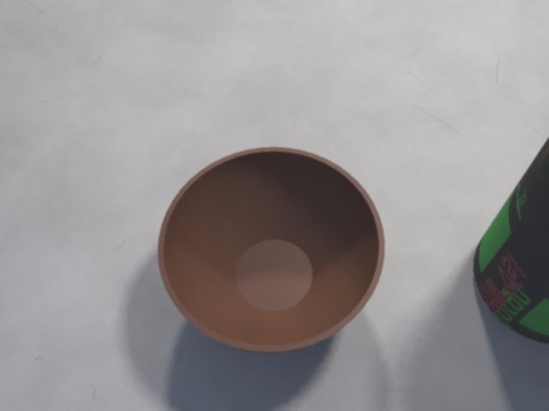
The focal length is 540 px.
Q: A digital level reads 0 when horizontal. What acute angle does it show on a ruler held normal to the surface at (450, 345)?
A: 90 deg
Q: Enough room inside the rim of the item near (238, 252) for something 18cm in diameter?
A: No
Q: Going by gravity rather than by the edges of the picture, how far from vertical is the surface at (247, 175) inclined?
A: 28 deg
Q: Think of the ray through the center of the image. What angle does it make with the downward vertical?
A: 30 deg
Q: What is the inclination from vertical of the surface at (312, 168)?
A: 17 deg
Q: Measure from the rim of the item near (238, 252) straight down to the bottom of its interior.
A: 4cm
